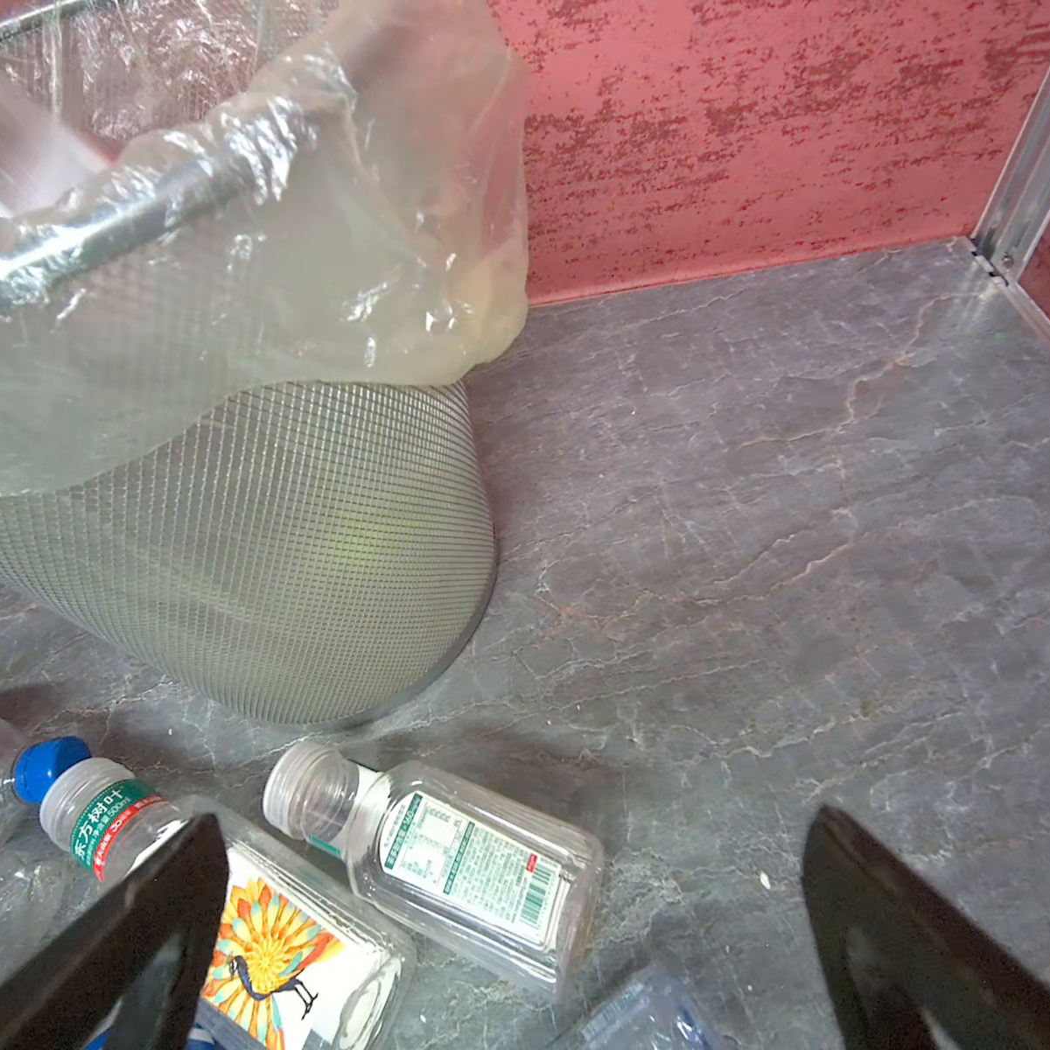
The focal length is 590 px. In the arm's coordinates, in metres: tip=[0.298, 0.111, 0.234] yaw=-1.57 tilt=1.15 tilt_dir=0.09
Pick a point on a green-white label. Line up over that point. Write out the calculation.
Green-white label: at (450, 855)
Where the gripper would land: (605, 952)
Gap right in the image ≈ -0.056 m
Gap up in the image ≈ 0.029 m
Image right, in the arm's axes = (cos(yaw), sin(yaw)) = (cos(-1.57), sin(-1.57)) = (0.001, -1.000)
Image up, in the arm's axes = (-sin(yaw), cos(yaw)) = (1.000, 0.001)
Move = gap right × image right + gap up × image up = -0.056 × (0.001, -1.000) + 0.029 × (1.000, 0.001) = (0.029, 0.056) m
Target = tip + move = (0.298, 0.111) + (0.029, 0.056) = (0.327, 0.167) m
Distance to move = √(0.029² + 0.056²) = 0.063 m
Already lined up (within 0.02 m)? 0.063 ≥ 0.02, so no
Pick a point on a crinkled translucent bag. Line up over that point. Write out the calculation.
Crinkled translucent bag: at (292, 238)
Where the gripper would land: (605, 952)
Gap right in the image ≈ -0.039 m
Gap up in the image ≈ 0.112 m
Image right, in the arm's axes = (cos(yaw), sin(yaw)) = (cos(-1.57), sin(-1.57)) = (0.001, -1.000)
Image up, in the arm's axes = (-sin(yaw), cos(yaw)) = (1.000, 0.001)
Move = gap right × image right + gap up × image up = -0.039 × (0.001, -1.000) + 0.112 × (1.000, 0.001) = (0.112, 0.039) m
Target = tip + move = (0.298, 0.111) + (0.112, 0.039) = (0.410, 0.150) m
Distance to move = √(0.112² + 0.039²) = 0.119 m
Already lined up (within 0.02 m)? 0.119 ≥ 0.02, so no
